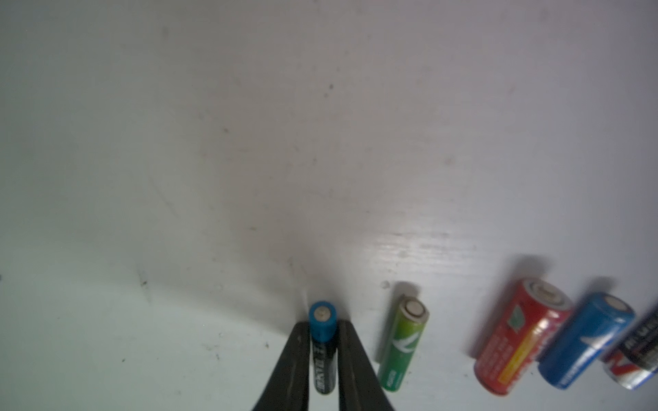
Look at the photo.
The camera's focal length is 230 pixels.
What tool-frame translation puts the tip on the red battery located at (x=538, y=310)? No need to be exact. Don't use digits.
Answer: Right sixty-eight millimetres; up twenty-six millimetres; back eleven millimetres
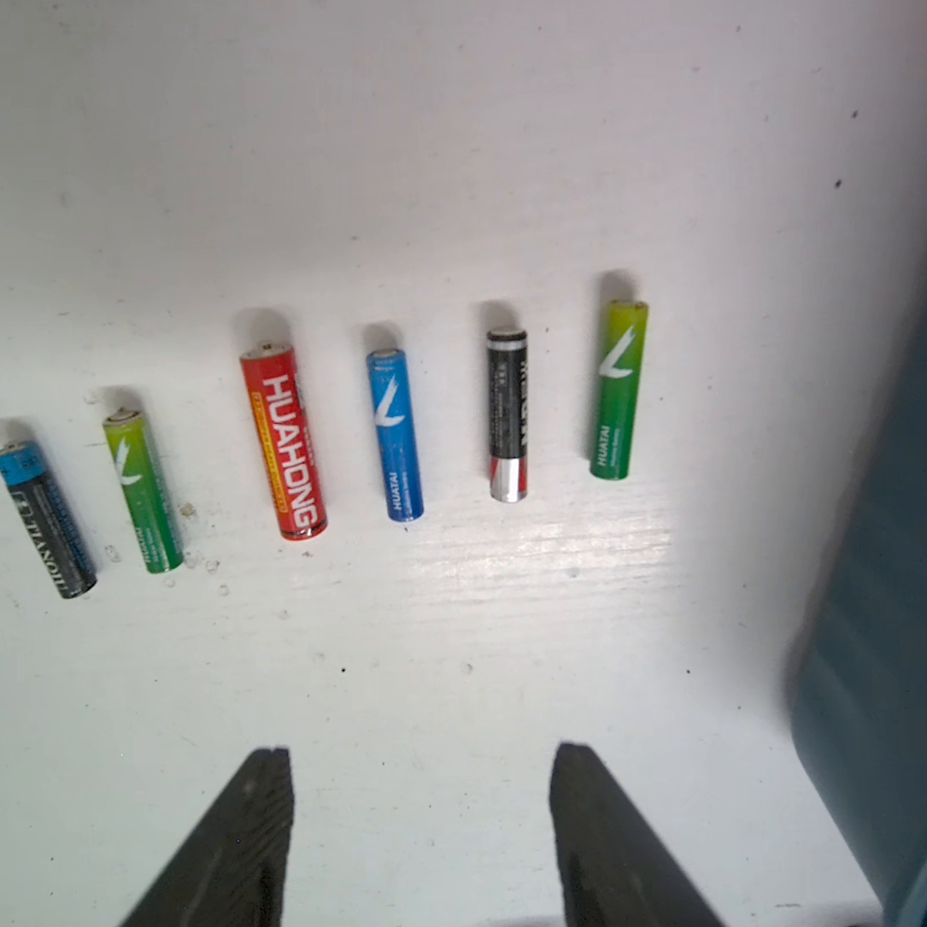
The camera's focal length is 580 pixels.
What tool-frame translation puts the tip on the blue-printed battery located at (x=385, y=365)? No need to be exact. Don't use digits.
Answer: Left ten millimetres; up forty-two millimetres; forward seventy-three millimetres
